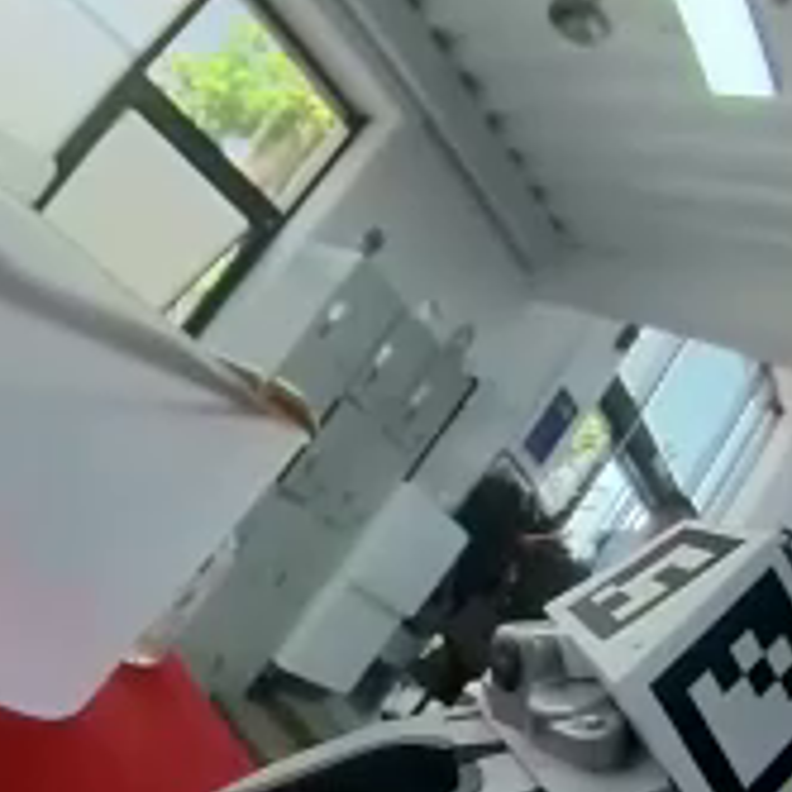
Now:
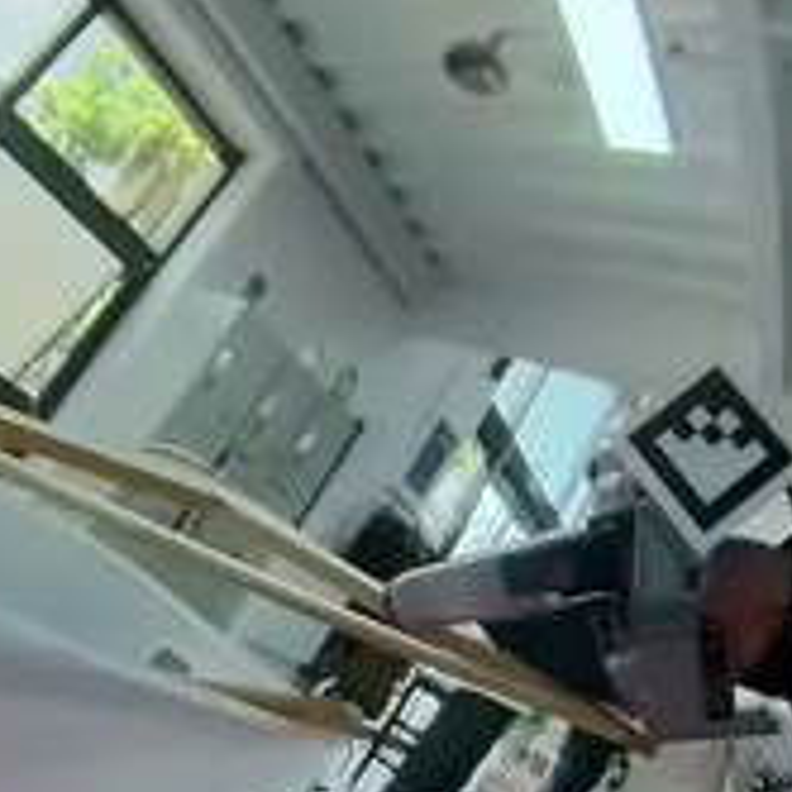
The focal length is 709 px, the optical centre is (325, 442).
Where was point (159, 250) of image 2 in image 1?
[284, 208]
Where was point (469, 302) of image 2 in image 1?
[593, 267]
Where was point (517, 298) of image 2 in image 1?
[639, 261]
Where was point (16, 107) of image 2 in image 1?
[149, 73]
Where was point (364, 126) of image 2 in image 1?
[483, 87]
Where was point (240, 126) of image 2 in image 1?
[363, 90]
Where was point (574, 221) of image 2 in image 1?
[697, 182]
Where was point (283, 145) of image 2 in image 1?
[404, 107]
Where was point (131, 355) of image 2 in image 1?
[254, 304]
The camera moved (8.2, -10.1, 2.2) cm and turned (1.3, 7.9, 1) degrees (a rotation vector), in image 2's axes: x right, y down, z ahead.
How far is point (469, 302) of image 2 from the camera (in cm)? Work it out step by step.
Same point in image 1: (593, 267)
Lens distortion: too large to triangulate
Estimated depth ≈ 337.5 cm
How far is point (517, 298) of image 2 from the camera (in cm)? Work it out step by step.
Same point in image 1: (639, 261)
Lens distortion: too large to triangulate
Estimated depth ≈ 320.5 cm
